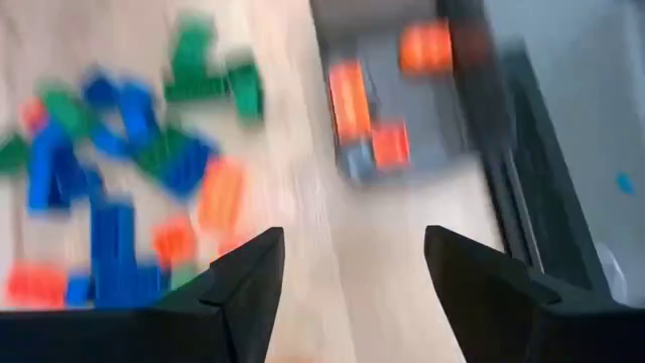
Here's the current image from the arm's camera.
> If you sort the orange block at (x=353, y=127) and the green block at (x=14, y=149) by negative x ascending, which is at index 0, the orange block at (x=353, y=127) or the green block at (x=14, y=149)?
The orange block.
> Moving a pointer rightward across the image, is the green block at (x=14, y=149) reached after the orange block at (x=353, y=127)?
No.
